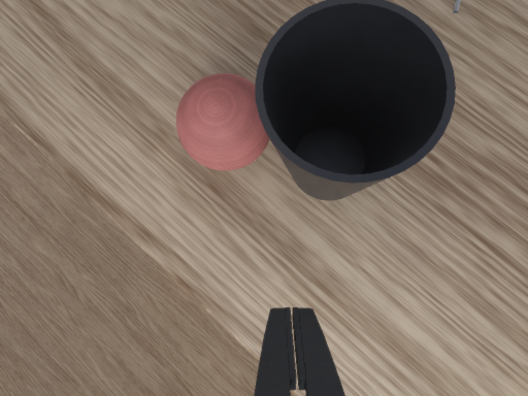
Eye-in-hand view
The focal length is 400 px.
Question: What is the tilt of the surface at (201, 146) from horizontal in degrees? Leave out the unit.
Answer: 51

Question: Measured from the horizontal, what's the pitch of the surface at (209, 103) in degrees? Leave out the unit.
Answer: 7

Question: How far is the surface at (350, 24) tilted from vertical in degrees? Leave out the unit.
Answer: 6

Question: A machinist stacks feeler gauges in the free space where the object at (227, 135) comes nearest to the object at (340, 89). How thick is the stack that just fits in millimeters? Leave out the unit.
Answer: 9

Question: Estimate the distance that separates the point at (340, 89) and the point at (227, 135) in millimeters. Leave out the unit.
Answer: 65

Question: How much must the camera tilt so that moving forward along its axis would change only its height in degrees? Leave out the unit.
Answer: 10

